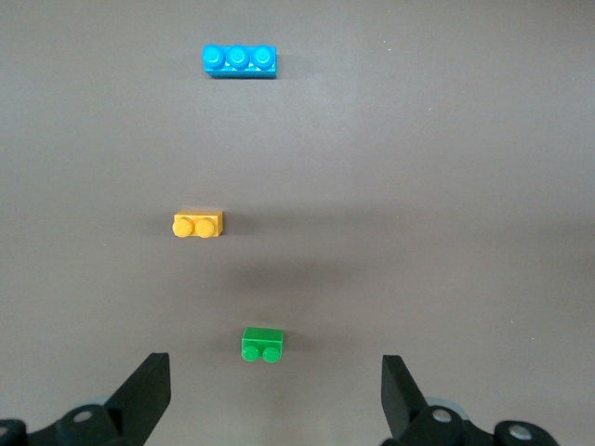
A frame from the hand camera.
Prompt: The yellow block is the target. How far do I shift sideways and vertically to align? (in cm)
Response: Left: 14.2 cm, up: 3.7 cm.

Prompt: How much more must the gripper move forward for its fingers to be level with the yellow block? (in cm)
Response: Around 34.1 cm.

